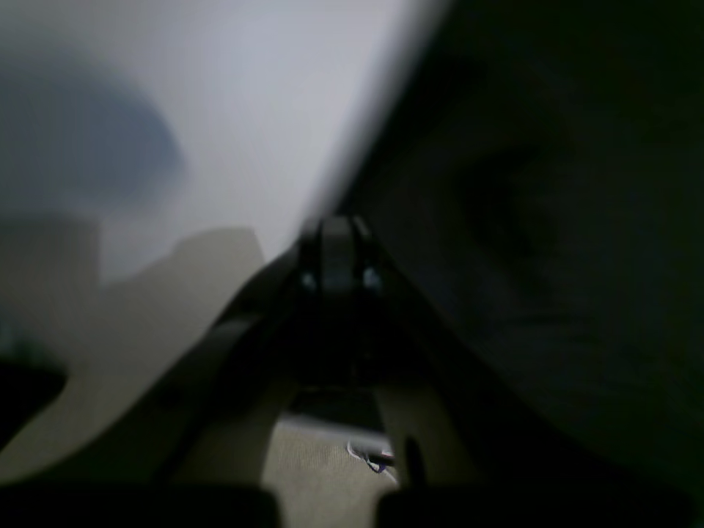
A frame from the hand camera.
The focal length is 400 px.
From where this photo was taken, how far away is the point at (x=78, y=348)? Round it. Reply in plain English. The depth is 7 inches.
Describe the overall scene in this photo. A dark gripper reaches in from the bottom of a dim, blurry view. A pale, smooth surface with soft shadows fills the upper left, and a large dark, cloth-like area covers the right. Beige flooring or a similar surface shows at the bottom, with a small bit of what looks like thin wiring.
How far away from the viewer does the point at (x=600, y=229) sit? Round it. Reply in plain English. Approximately 7 inches.
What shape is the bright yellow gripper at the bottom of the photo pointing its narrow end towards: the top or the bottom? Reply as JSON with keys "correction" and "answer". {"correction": "The gripper is black, not bright yellow.", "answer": "top"}
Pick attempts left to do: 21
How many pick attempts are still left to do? 21 pick attempts
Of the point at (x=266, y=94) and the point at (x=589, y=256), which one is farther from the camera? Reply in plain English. The point at (x=589, y=256) is the farther one.
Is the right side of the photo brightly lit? No, the right side is very dark.
